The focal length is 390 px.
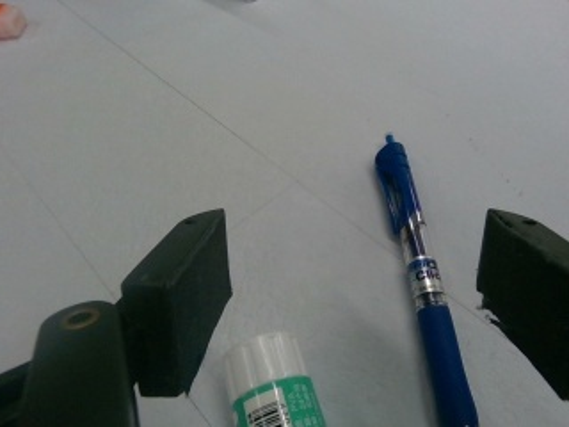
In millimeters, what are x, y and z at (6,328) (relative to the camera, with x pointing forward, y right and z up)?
(151, -102, -42)

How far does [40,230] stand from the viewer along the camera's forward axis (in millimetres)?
179

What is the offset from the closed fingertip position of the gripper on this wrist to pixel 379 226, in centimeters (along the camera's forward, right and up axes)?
(5.8, 2.4, 0.0)

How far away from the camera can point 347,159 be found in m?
0.196

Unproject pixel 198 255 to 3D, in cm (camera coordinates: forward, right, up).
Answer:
(7.8, -1.7, -0.8)

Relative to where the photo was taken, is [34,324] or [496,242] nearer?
[496,242]

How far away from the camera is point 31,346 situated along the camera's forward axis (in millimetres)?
146

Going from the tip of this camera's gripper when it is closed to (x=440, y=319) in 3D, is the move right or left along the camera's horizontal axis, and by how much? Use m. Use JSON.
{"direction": "right", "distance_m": 0.036}

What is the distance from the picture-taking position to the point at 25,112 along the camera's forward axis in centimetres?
23.1

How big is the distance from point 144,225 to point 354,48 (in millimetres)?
181

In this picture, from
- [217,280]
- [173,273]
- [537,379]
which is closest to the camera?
[173,273]

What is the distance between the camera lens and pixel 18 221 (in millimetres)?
182

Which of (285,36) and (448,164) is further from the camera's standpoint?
(285,36)

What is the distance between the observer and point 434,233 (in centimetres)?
16.6

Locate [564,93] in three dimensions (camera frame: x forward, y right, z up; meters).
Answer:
(0.223, 0.173, 0.074)

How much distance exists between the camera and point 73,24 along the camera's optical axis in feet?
0.961

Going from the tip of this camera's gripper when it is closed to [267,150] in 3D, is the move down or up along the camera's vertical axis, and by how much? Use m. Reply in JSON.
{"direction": "up", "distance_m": 0.039}

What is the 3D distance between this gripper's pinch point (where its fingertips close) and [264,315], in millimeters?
55

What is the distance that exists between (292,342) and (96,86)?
207 mm

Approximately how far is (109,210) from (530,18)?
32.2 cm

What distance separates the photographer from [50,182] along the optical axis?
196mm

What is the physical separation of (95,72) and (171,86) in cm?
5.4

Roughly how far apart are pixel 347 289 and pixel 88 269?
0.347ft

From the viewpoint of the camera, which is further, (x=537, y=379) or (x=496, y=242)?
(x=537, y=379)

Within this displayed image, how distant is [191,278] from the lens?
7.5cm

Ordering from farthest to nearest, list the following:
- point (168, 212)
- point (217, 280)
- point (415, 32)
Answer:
point (415, 32), point (168, 212), point (217, 280)

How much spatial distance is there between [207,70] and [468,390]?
0.225 meters
